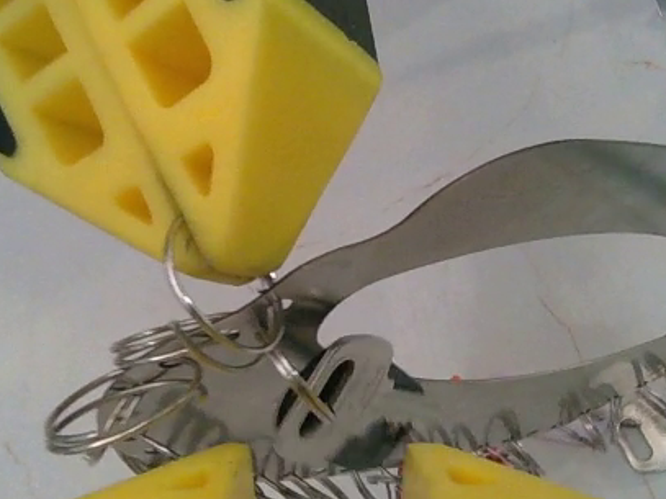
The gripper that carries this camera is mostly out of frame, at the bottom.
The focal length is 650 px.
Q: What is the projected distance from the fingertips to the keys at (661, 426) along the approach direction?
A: 10.7 centimeters
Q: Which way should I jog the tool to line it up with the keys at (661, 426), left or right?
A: right
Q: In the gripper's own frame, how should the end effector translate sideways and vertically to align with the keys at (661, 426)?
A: 12.0 centimeters to the right, 8.6 centimeters down
